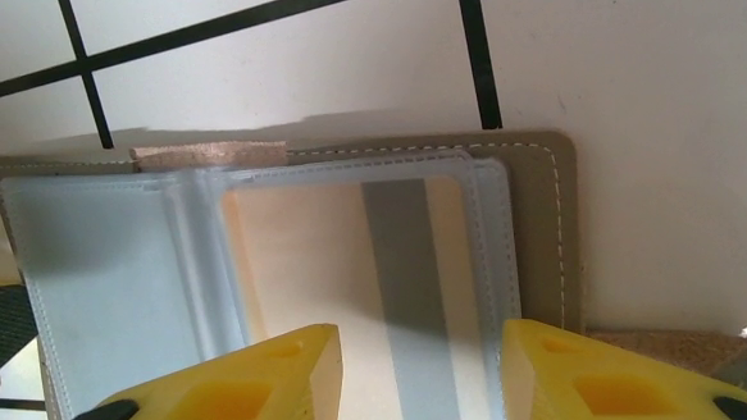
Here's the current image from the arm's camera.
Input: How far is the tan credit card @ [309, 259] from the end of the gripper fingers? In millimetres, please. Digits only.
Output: 34
